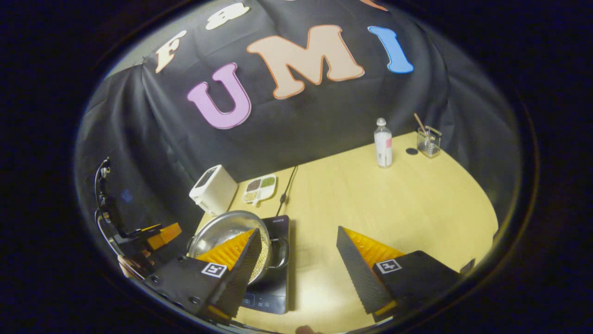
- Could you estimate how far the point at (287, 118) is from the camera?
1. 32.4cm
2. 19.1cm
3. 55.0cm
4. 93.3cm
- 3.
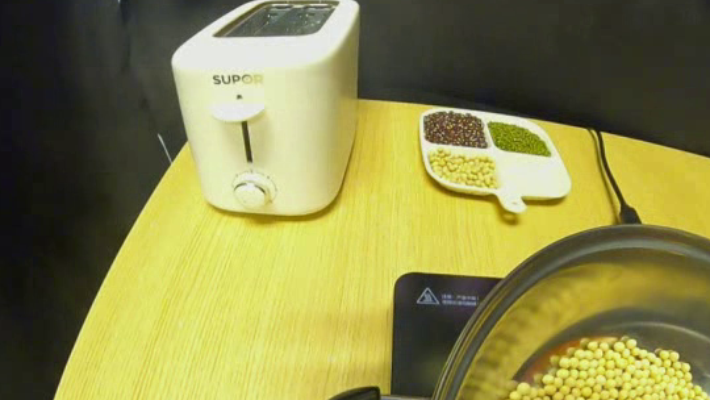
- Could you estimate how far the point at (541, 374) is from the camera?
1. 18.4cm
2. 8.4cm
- 1.
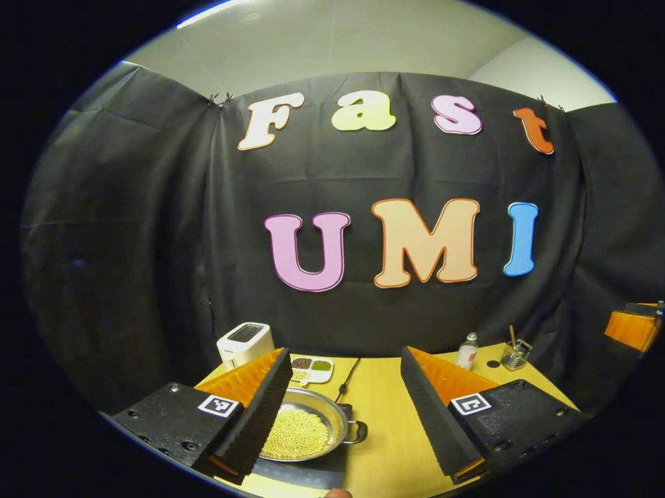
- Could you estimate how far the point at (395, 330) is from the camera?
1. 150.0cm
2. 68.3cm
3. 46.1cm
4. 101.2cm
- 2.
